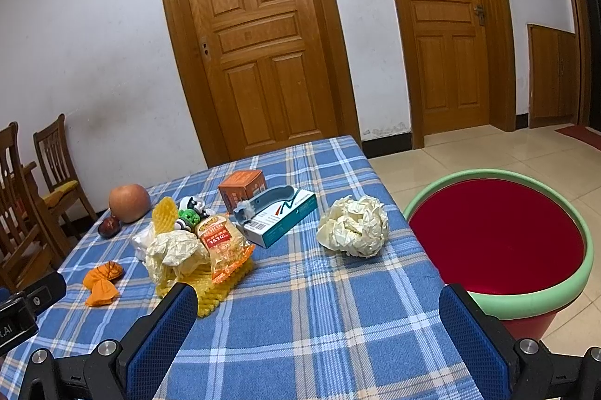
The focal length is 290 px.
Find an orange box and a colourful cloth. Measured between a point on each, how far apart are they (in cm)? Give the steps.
Orange box: at (240, 185), depth ≈ 34.4 cm
Colourful cloth: at (325, 372), depth ≈ 16.6 cm
Gap in the image plane ≈ 16.8 cm
Depth gap = 34.4 - 16.6 = 17.8 cm
Total distance = sqrt(gap in the image plane^2 + depth gap^2) = sqrt(16.8^2 + 17.8^2) = 24.5 cm
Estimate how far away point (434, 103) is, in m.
1.938
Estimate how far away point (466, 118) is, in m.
2.032
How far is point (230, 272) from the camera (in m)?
0.239
